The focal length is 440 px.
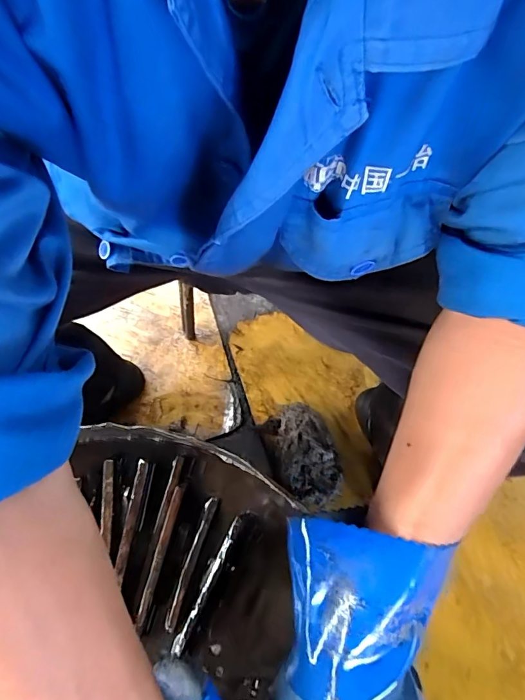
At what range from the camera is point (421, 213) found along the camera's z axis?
0.971ft

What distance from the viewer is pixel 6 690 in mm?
200

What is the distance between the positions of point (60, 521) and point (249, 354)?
27.66 inches

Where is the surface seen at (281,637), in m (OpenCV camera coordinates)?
(0.018, 0.265, 0.405)

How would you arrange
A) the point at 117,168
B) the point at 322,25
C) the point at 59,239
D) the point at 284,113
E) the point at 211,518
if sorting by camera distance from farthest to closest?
1. the point at 211,518
2. the point at 117,168
3. the point at 59,239
4. the point at 284,113
5. the point at 322,25

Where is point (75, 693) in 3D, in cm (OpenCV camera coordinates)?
(-9.4, 17.2, 22.0)

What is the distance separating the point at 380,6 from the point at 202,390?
0.795m

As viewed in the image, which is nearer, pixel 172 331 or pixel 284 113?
pixel 284 113

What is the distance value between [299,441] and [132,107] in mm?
654

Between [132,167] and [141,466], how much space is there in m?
0.300

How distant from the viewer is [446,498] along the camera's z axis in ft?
0.928

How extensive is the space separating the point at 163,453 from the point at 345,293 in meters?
0.259

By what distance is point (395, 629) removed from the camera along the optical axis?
0.931ft

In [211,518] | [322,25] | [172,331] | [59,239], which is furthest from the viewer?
[172,331]

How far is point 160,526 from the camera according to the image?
1.428ft

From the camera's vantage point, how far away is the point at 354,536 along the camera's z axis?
0.281 metres

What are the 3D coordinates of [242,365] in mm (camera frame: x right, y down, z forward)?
(-42, 33, 912)

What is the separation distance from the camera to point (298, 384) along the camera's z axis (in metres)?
0.898

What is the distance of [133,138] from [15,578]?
0.765 feet

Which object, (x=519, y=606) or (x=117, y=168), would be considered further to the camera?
(x=519, y=606)

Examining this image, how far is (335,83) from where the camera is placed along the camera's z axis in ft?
0.599

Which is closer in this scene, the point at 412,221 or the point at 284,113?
the point at 284,113

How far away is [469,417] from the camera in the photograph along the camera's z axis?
28.5 centimetres
